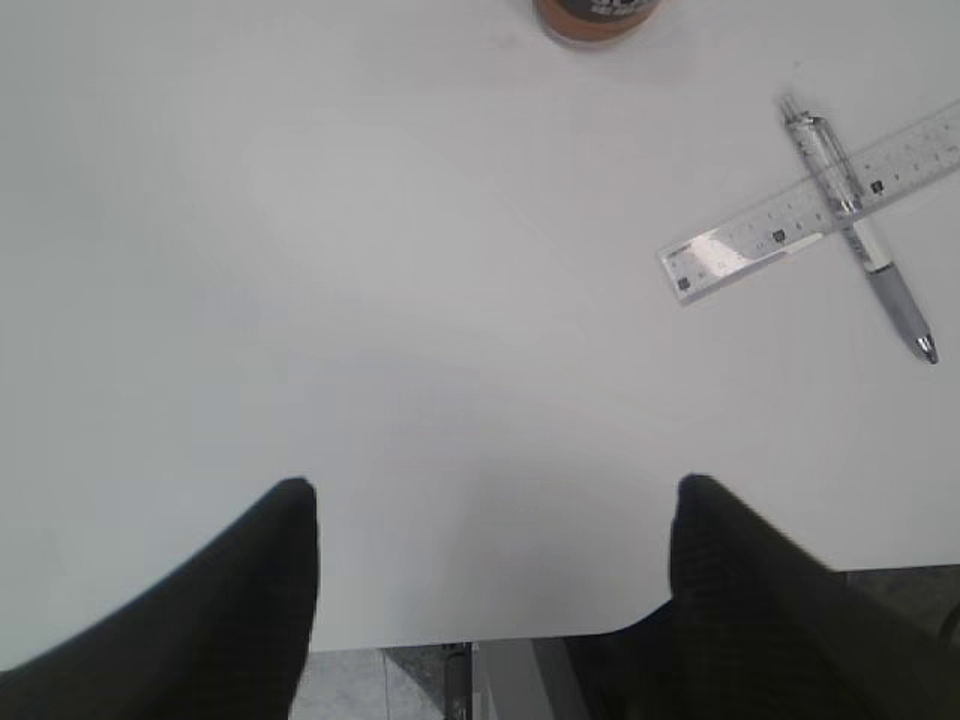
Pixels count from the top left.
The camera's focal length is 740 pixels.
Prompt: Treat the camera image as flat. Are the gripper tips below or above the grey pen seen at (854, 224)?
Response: below

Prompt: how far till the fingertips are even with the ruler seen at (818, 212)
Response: 25.2 centimeters

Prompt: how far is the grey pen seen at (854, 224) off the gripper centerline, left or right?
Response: 17.4 centimeters right

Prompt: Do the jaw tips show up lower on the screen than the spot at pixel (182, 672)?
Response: no

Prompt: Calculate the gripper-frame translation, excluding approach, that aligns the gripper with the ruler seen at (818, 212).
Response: 15.7 centimeters right, 0.1 centimeters up

